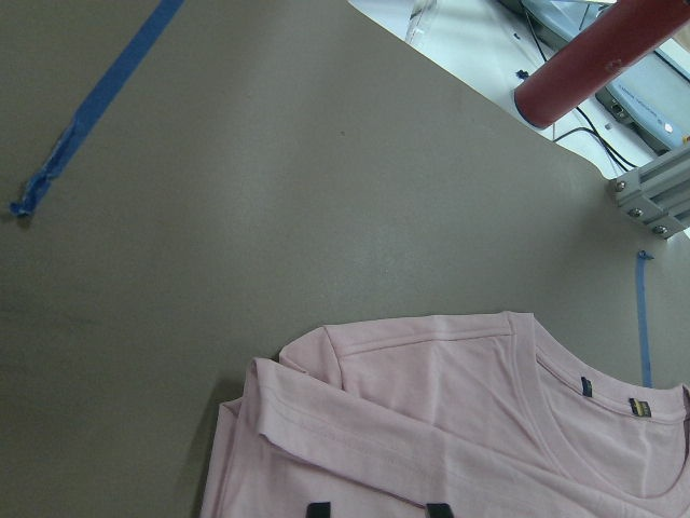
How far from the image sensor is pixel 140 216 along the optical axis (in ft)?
0.76

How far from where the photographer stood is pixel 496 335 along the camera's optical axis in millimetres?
310

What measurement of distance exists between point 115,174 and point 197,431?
123mm

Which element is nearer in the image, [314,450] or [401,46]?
[314,450]

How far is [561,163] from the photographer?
1.374 feet

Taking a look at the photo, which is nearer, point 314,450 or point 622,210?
point 314,450

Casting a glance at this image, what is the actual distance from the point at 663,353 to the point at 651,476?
10.2 cm

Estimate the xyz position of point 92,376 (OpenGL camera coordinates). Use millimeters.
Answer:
(-100, -45, -198)

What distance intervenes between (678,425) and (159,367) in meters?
0.36

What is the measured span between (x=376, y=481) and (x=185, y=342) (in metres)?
0.11

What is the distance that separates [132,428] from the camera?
7.80 inches

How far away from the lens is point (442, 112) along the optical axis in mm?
371

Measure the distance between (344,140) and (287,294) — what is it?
11.3cm

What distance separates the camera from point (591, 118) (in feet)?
2.29

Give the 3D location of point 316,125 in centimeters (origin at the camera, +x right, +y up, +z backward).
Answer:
(-1.8, 8.3, -30.7)

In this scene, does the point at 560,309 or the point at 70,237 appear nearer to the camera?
the point at 70,237

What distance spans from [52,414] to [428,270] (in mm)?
206

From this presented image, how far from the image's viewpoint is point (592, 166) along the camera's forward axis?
43.6 cm

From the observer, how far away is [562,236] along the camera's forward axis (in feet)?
1.26

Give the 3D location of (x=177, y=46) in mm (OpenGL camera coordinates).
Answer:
(-94, 120, -279)

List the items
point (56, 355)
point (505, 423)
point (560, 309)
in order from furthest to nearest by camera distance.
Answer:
point (560, 309), point (505, 423), point (56, 355)

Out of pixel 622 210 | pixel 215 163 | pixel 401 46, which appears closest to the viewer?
pixel 215 163

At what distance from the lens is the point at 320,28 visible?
13.45 inches
